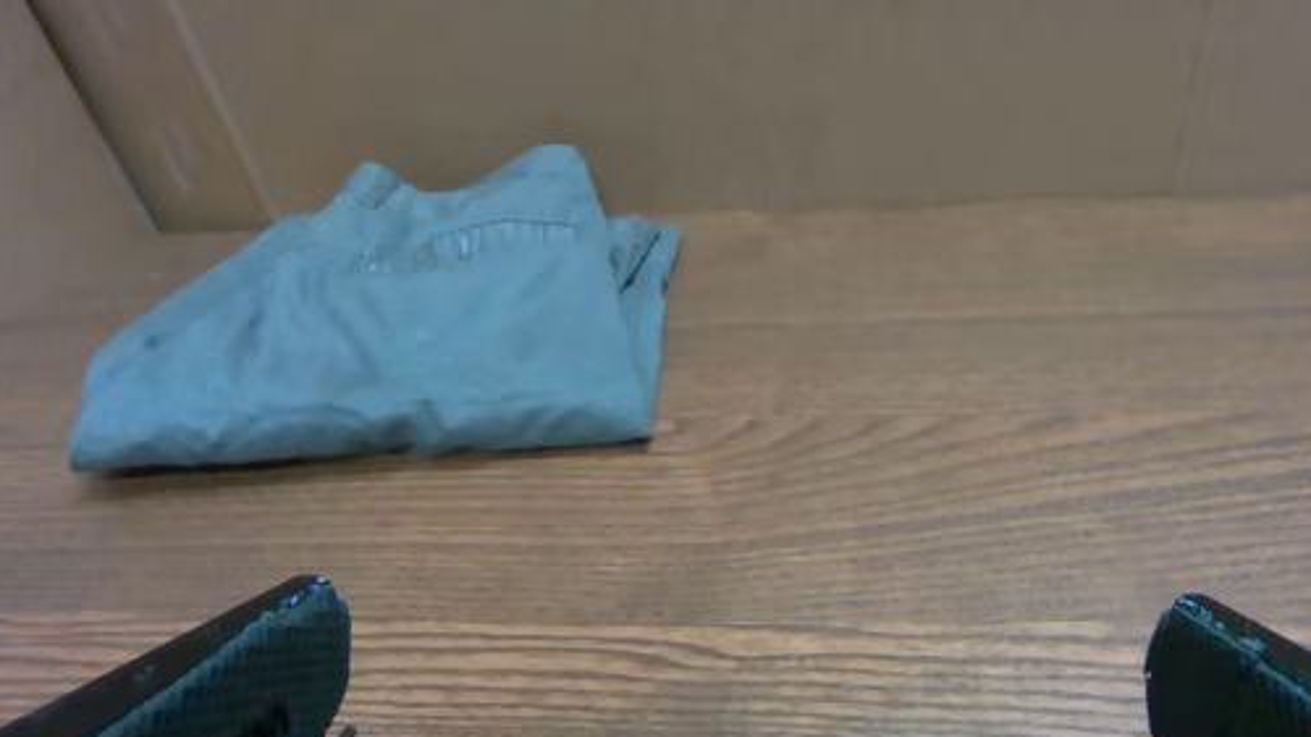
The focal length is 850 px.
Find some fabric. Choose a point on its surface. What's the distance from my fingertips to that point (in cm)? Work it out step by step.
Where the fingertips would meet: at (746, 629), depth ≈ 9.5 cm
Fabric: at (428, 323), depth ≈ 43.7 cm
Forward = object depth - fingertip depth = 43.7 - 9.5 = 34.2 cm
Right of the fingertips ≈ -16.7 cm
Down from the fingertips ≈ -3.6 cm
Distance = sqrt(forward^2 + right^2 + down^2) = sqrt(34.2^2 + (-16.7)^2 + (-3.6)^2) = 38.2 cm
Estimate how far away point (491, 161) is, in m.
0.607
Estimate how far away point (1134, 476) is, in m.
0.350
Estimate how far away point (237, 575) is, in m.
0.339
